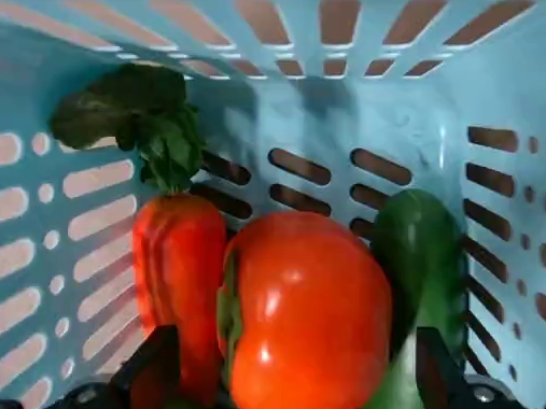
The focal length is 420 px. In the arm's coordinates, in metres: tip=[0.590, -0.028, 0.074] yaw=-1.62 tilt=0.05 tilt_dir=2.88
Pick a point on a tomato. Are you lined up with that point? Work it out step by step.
Tomato: pixel (308, 320)
Where the gripper would land: (300, 331)
Offset right in the image: about 0.003 m
Offset up in the image: about 0.008 m
Image right, in the arm's axes = (cos(yaw), sin(yaw)) = (cos(-1.62), sin(-1.62)) = (-0.049, -0.999)
Image up, in the arm's axes = (-sin(yaw), cos(yaw)) = (0.999, -0.049)
Move = offset right * image right + offset up * image up = 0.003 * (-0.049, -0.999) + 0.008 * (0.999, -0.049) = (0.008, -0.003) m
New position = tip + move = (0.590, -0.028) + (0.008, -0.003) = (0.598, -0.031) m
Distance to move = sqrt(0.008^2 + (-0.003)^2) = 0.009 m
Lined up (within 0.02 m)? 0.009 < 0.02, so yes
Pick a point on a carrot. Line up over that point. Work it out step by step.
Carrot: pixel (179, 287)
Where the gripper would land: (300, 331)
Offset right in the image: about -0.054 m
Offset up in the image: about 0.007 m
Image right, in the arm's axes = (cos(yaw), sin(yaw)) = (cos(-1.62), sin(-1.62)) = (-0.049, -0.999)
Image up, in the arm's axes = (-sin(yaw), cos(yaw)) = (0.999, -0.049)
Move = offset right * image right + offset up * image up = -0.054 * (-0.049, -0.999) + 0.007 * (0.999, -0.049) = (0.010, 0.054) m
New position = tip + move = (0.590, -0.028) + (0.010, 0.054) = (0.600, 0.026) m
Distance to move = sqrt(0.010^2 + 0.054^2) = 0.055 m
Lined up already (within 0.02 m)? 0.055 >= 0.02, so no
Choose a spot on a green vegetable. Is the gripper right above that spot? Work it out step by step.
Green vegetable: pixel (417, 304)
Where the gripper would land: (300, 331)
Offset right in the image: about 0.049 m
Offset up in the image: about -0.003 m
Image right, in the arm's axes = (cos(yaw), sin(yaw)) = (cos(-1.62), sin(-1.62)) = (-0.049, -0.999)
Image up, in the arm's axes = (-sin(yaw), cos(yaw)) = (0.999, -0.049)
Move = offset right * image right + offset up * image up = 0.049 * (-0.049, -0.999) + (-0.003) * (0.999, -0.049) = (-0.005, -0.049) m
New position = tip + move = (0.590, -0.028) + (-0.005, -0.049) = (0.585, -0.077) m
Distance to move = sqrt((-0.005)^2 + (-0.049)^2) = 0.049 m
Lined up (within 0.02 m)? 0.049 >= 0.02, so no
